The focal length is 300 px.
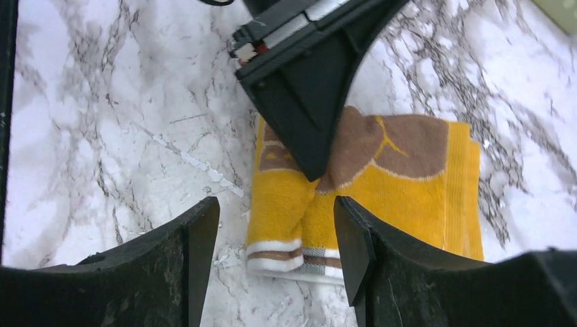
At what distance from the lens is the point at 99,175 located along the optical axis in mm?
229

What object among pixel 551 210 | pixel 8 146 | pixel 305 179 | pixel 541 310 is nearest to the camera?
pixel 541 310

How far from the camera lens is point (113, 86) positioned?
0.252m

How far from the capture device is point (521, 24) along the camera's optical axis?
316 millimetres

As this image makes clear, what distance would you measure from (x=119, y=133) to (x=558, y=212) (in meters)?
0.381

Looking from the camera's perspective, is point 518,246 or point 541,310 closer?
point 541,310

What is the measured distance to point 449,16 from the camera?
31.0cm

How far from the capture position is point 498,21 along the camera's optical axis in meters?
0.314

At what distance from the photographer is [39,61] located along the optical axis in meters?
0.253

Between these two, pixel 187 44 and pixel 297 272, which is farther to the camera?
pixel 187 44

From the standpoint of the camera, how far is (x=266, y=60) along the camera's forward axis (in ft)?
0.497

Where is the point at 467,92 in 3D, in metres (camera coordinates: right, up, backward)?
(0.170, 0.070, -0.283)

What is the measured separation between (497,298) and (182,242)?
0.279ft

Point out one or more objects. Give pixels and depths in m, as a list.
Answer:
- yellow towel [408, 197]: 0.230 m

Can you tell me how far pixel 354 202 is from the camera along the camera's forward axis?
130 millimetres

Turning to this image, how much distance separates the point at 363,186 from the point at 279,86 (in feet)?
0.354

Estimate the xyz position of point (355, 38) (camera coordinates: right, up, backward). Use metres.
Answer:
(0.034, 0.067, -0.155)
